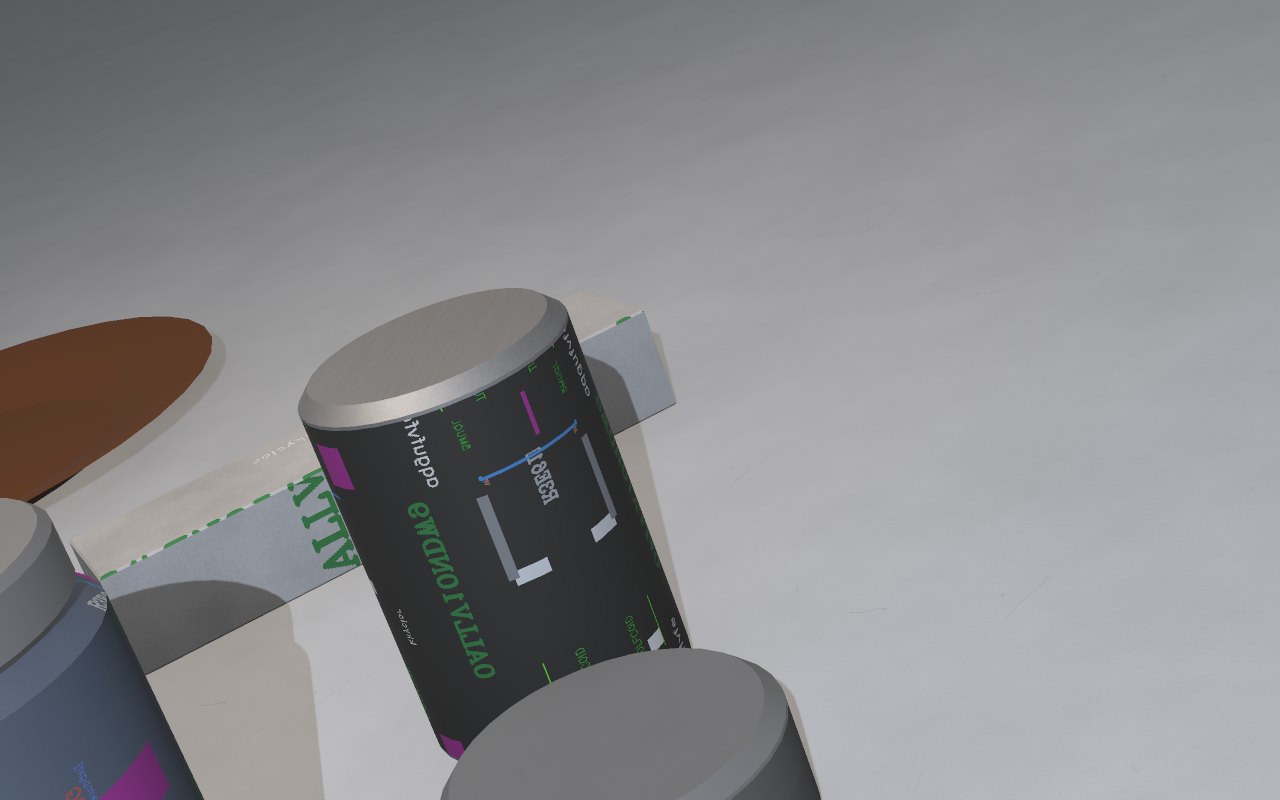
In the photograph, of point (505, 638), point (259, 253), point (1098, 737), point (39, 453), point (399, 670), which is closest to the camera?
point (1098, 737)

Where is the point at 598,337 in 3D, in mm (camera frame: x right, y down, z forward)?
(-14, -21, 775)

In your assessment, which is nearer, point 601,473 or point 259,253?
point 601,473

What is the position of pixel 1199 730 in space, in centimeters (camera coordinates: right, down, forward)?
(12.6, 7.4, 50.7)

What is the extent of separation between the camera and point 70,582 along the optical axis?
420mm

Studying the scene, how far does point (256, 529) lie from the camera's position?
0.736 meters

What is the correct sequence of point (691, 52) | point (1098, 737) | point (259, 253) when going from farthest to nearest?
point (691, 52), point (259, 253), point (1098, 737)

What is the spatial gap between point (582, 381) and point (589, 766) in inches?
4.30

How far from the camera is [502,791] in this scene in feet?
1.684

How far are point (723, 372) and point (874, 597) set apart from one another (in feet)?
0.671

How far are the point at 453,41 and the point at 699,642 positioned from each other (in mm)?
980

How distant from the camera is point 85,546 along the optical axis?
74.9cm

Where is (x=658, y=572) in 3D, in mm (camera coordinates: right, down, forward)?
(5, 46, 599)

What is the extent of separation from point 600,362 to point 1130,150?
0.799 feet

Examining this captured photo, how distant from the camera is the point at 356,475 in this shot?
562 mm

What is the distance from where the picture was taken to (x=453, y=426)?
1.804ft

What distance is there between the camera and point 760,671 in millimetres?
528

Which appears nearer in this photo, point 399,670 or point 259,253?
point 399,670

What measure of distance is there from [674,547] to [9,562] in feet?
1.009

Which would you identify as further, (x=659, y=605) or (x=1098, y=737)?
(x=659, y=605)

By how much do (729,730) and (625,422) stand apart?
0.290m

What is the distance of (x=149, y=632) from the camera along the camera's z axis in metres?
0.728

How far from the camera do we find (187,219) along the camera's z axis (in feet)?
4.316
